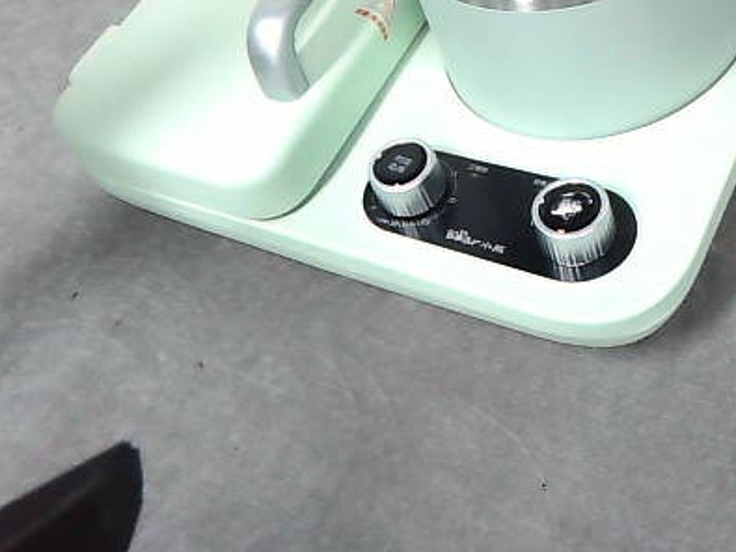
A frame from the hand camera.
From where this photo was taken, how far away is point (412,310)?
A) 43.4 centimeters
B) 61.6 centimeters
A
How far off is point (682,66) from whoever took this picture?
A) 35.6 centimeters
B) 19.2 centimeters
A
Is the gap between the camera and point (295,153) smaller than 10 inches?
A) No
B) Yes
A
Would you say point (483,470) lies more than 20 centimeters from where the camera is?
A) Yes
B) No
A
